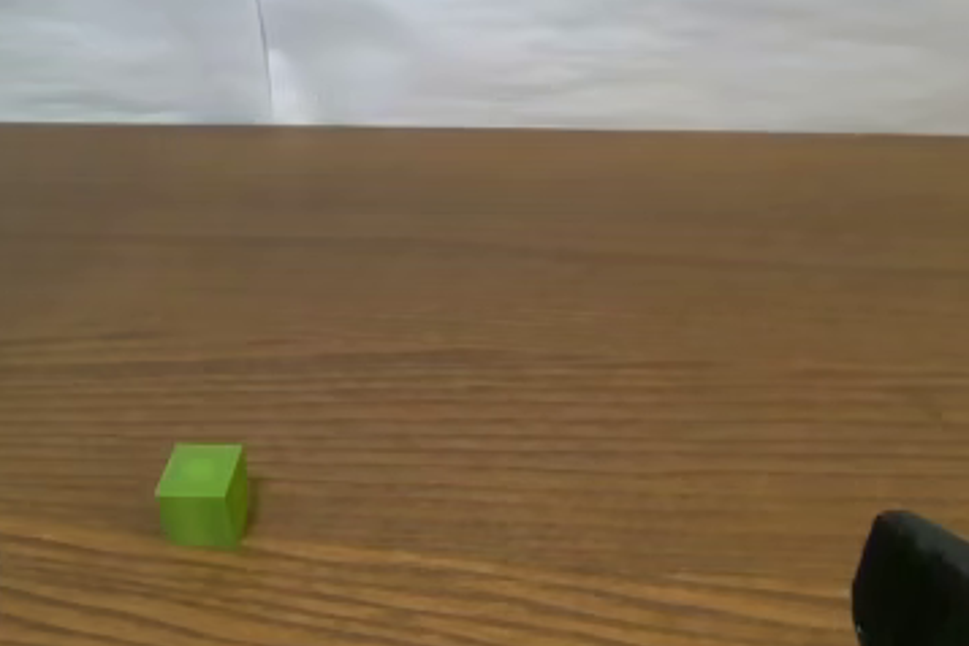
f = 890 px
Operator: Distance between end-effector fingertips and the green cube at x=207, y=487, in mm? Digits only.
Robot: 240
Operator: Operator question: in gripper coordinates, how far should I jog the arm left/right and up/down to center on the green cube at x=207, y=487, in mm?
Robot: 80 left, 144 down
